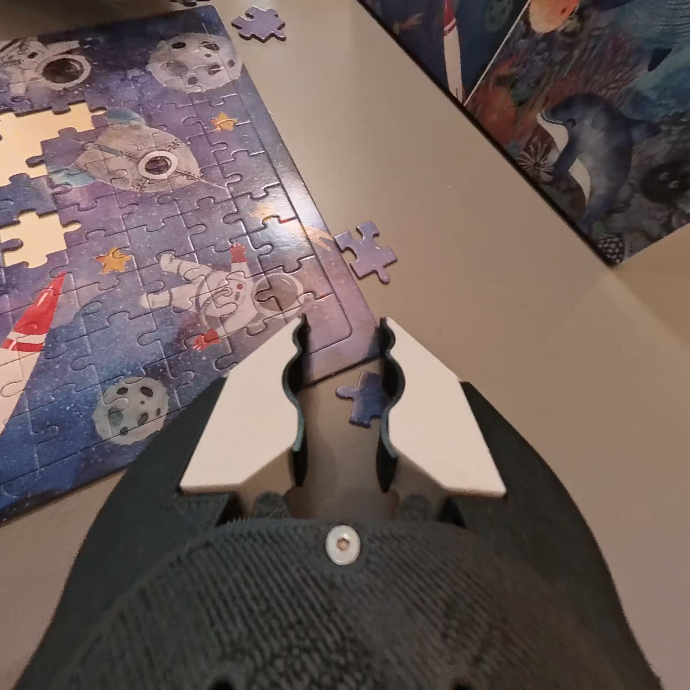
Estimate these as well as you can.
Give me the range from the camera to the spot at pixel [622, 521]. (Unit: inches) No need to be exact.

About 5 inches.

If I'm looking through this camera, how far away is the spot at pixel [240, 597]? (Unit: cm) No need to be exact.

About 4 centimeters.

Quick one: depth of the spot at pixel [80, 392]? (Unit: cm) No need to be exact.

About 14 centimeters.

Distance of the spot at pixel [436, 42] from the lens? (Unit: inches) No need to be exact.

About 8 inches.

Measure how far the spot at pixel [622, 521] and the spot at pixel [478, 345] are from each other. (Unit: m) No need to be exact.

About 0.10 meters.

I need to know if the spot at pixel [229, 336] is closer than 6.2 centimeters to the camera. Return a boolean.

False

